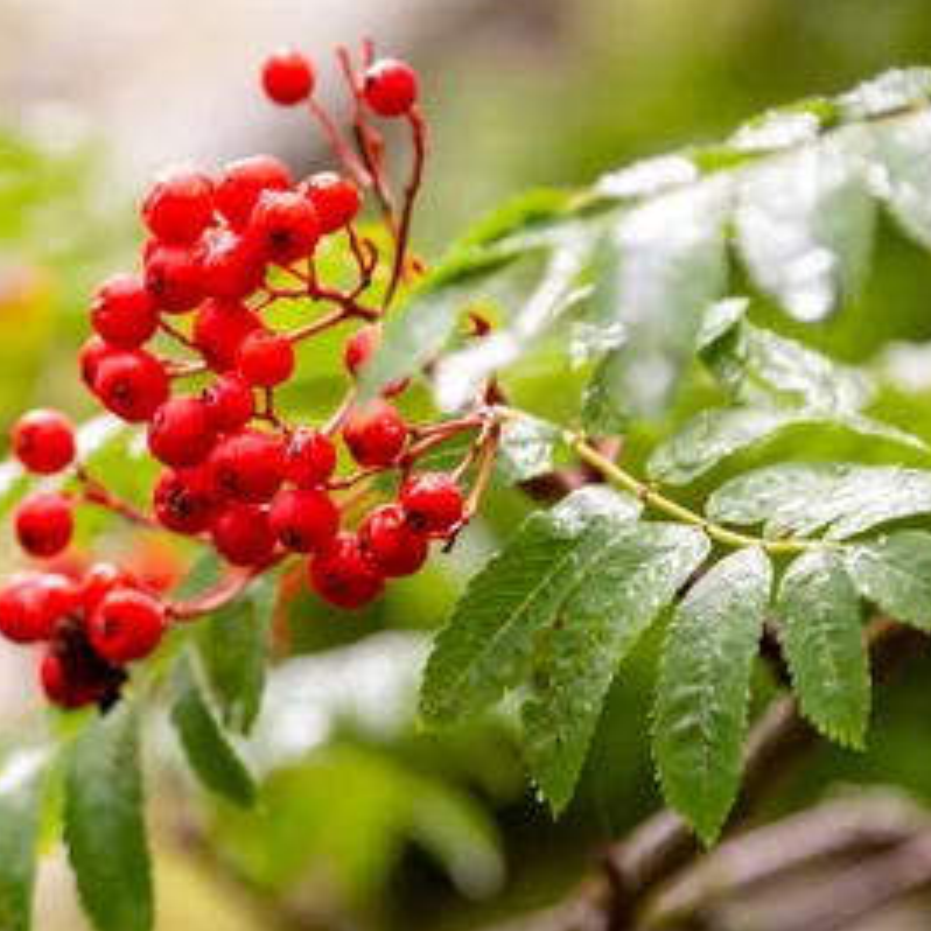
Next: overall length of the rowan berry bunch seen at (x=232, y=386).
I'd guess 0.100m.
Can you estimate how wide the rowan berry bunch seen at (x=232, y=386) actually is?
I'd say 0.060m.
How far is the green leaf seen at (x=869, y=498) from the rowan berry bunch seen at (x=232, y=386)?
Estimated: 0.090m.
